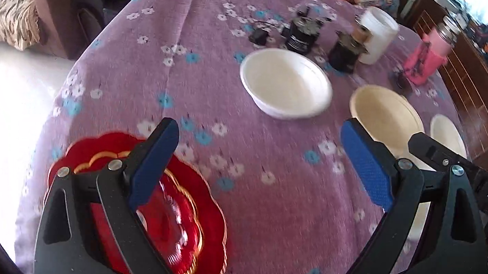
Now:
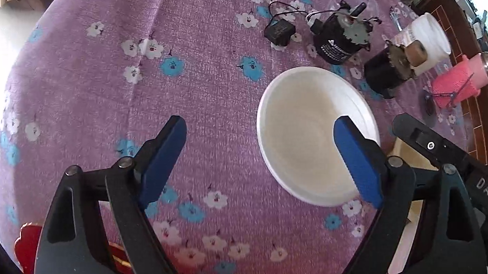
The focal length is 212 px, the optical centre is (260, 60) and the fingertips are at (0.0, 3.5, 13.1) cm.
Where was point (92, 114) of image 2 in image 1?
[142, 81]
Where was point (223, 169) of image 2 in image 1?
[224, 108]
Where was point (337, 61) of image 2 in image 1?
[301, 51]
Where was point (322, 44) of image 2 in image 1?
[289, 41]
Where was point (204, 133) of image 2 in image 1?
[212, 89]
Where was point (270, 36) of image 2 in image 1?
[251, 39]
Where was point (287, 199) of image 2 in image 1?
[270, 133]
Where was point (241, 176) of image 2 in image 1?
[236, 114]
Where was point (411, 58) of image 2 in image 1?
[356, 38]
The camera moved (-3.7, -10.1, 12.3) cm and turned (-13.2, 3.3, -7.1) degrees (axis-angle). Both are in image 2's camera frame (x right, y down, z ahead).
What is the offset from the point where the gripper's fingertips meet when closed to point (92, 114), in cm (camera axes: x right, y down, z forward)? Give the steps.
Match in image 1: (142, 81)
Lens distortion: too large to triangulate
Depth ≈ 13.9 cm
Right of the camera ≈ -14.9 cm
Down from the camera ≈ 4.8 cm
From the fingertips = (right, down, depth) - fingertips = (-14.9, 4.8, 13.9) - (0.0, 3.5, 13.1) = (-14.9, 1.3, 0.8) cm
Between the fingers? no
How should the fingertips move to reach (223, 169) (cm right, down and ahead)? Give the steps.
Match in image 1: (224, 108)
Lens distortion: too large to triangulate
Depth ≈ 16.7 cm
Right of the camera ≈ -3.3 cm
Down from the camera ≈ 9.7 cm
From the fingertips = (right, down, depth) - fingertips = (-3.3, 9.7, 16.7) - (0.0, 3.5, 13.1) = (-3.3, 6.2, 3.6) cm
Between the fingers? no
